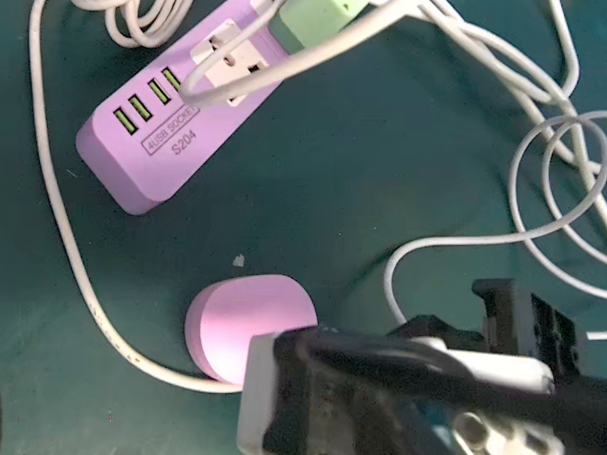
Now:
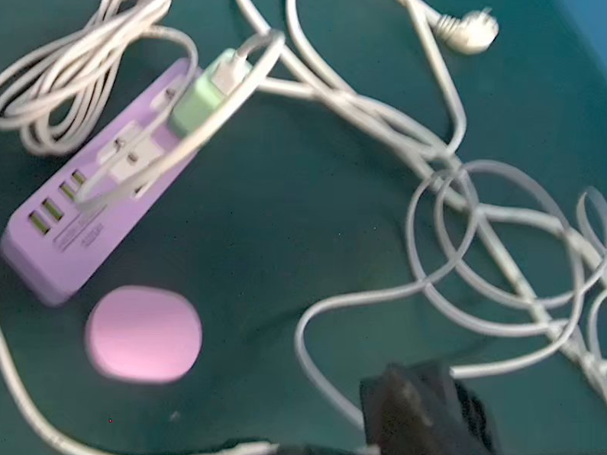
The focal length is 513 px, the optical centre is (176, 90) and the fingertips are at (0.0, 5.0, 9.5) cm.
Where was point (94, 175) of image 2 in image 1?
[189, 76]
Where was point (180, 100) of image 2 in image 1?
[287, 1]
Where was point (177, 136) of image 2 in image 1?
[285, 42]
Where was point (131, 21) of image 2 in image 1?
out of view
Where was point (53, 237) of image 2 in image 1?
[141, 139]
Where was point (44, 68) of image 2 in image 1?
out of view
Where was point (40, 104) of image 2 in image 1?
out of view
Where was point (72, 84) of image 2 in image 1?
out of view
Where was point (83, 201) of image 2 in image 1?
[177, 103]
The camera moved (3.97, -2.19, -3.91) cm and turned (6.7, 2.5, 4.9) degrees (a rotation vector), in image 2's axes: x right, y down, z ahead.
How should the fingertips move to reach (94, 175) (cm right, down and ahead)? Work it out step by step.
Match in image 1: (189, 76)
Lens distortion: small
Without the rotation = (189, 76) rotated by (-6.7, -2.5, -4.9) degrees = (168, 136)
Shift in x = 168 - 94 = 74 px
Pixels from centre = 168 - 176 = -8 px
Depth = (focal length × move right - pixels from centre × move ahead) / shift = (513 × 3.97 - (-8) × (-3.91)) / 74 = (2036.61 - 31.28) / 74 = 2005.33 / 74 = 27.1 cm
Right of the camera ≈ -4.3 cm
Down from the camera ≈ 4.2 cm
From the fingertips = (right, down, depth) - fingertips = (-4.3, 4.2, 27.1) - (0.0, 5.0, 9.5) = (-4.3, -0.8, 17.6) cm
Would the fingertips close on that exact spot? no
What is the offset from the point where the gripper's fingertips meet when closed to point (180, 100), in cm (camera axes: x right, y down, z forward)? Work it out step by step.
Match in image 1: (287, 1)
Lens distortion: small
Without the rotation = (287, 1) rotated by (-6.7, -2.5, -4.9) degrees = (257, 54)
Shift in x = 257 - 180 = 77 px
Pixels from centre = 257 - 176 = 81 px
Depth = (focal length × move right - pixels from centre × move ahead) / shift = (513 × 3.97 - 81 × (-3.91)) / 77 = (2036.61 - (-316.71)) / 77 = 2353.32 / 77 = 30.6 cm
Right of the camera = (x - centre x) × depth / focal length = (180 - 176) × 30.6 / 513 = 0.2 cm
Down from the camera = (y - centre y) × depth / focal length = (100 - 90) × 30.6 / 513 = 0.6 cm
From the fingertips = (right, down, depth) - fingertips = (0.2, 0.6, 30.6) - (0.0, 5.0, 9.5) = (0.2, -4.4, 21.1) cm
Would the fingertips close on that exact spot? no
